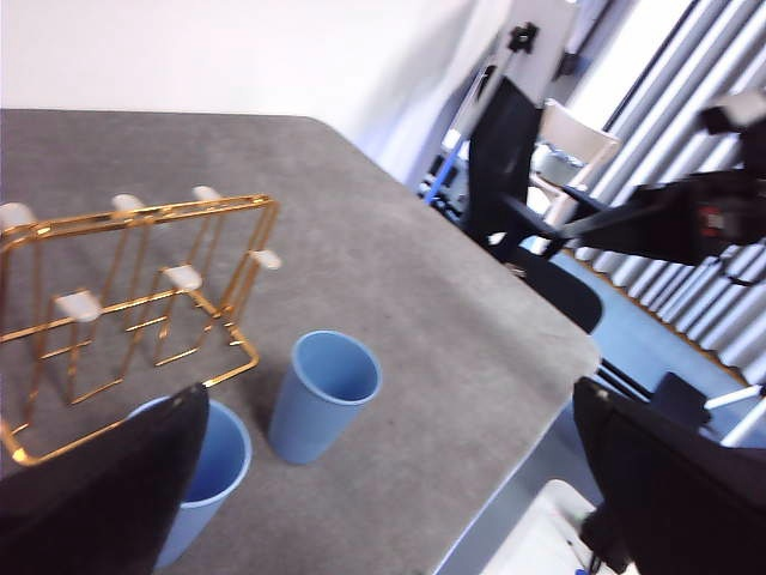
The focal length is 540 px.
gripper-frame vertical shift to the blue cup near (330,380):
Down: 19 cm.
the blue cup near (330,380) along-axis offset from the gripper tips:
33 cm.
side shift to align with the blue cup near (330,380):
Left: 6 cm.
